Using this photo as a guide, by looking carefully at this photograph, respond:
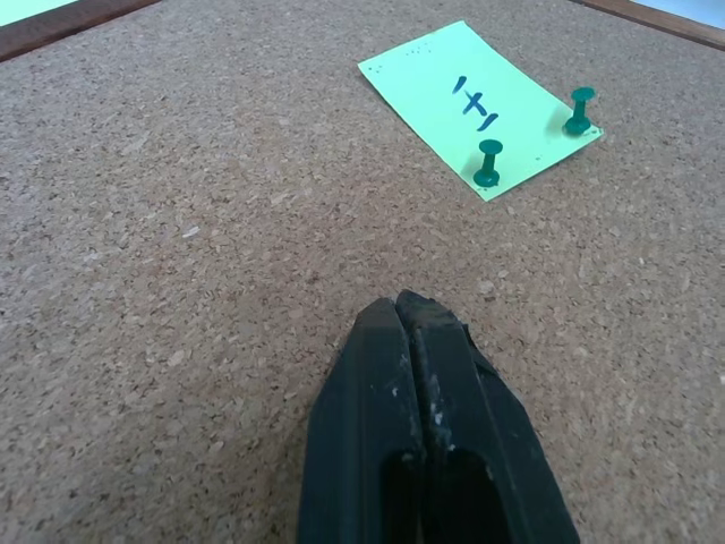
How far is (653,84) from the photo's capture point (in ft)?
0.601

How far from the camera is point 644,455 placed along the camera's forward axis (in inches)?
3.59

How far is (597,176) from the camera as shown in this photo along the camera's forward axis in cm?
14.4

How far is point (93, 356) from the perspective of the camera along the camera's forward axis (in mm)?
95

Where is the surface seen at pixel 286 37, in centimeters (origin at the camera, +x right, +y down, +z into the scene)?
(-3.1, -9.6, 18.0)

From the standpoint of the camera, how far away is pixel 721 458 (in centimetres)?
9.2

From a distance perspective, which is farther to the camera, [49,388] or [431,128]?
[431,128]

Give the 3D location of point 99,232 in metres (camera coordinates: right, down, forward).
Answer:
(-0.068, -0.011, 0.114)

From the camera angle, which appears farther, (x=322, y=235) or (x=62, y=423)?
(x=322, y=235)

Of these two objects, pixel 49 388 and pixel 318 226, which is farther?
pixel 318 226

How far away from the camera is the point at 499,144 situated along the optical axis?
132 millimetres

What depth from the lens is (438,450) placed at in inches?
2.31

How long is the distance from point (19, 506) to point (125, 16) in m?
0.183

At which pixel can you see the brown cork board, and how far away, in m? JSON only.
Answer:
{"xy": [204, 249], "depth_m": 0.113}

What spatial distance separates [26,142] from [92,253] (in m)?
0.053

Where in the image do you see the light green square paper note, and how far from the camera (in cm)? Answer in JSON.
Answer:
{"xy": [469, 100], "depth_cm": 16.1}

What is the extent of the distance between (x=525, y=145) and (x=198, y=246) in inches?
4.27

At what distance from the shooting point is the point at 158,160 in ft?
0.431

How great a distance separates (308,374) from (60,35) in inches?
6.66
